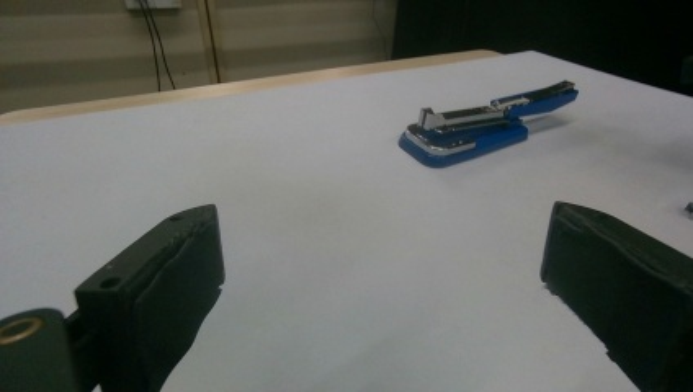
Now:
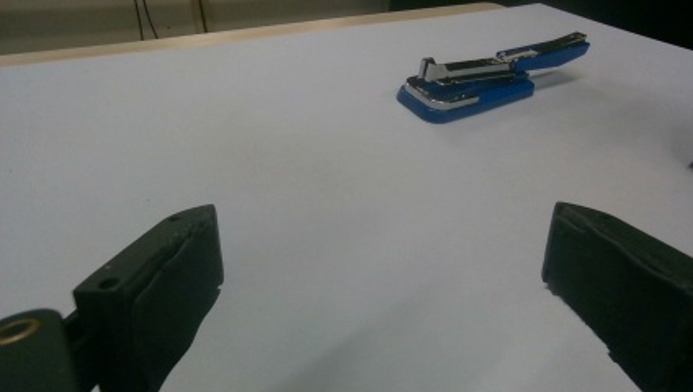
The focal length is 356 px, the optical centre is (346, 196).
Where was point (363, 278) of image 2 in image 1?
[367, 318]
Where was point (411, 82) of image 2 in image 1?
[411, 129]
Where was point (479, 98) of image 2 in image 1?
[476, 144]
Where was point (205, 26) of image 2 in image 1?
[218, 76]
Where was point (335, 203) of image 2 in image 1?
[341, 245]
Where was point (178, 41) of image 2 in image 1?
[195, 92]
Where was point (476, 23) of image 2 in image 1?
[472, 71]
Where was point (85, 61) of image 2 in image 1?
[111, 113]
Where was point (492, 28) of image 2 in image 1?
[488, 76]
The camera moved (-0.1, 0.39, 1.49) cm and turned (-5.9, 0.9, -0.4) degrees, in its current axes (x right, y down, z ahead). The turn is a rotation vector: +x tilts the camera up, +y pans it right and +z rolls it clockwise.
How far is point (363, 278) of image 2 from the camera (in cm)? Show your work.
In image 1: (367, 318)
Lens distortion: small
Without the rotation = (367, 318) rotated by (5.9, -0.9, 0.4) degrees = (360, 278)
Parallax in x = 360 - 363 = -3 px, too small to triangulate
Estimated depth: about 17.5 cm
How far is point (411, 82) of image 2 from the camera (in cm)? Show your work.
In image 1: (411, 129)
Lens distortion: small
Without the rotation = (411, 129) rotated by (5.9, -0.9, 0.4) degrees = (407, 91)
Parallax in y = 91 - 82 = 9 px, too small to triangulate
Estimated depth: about 30.1 cm
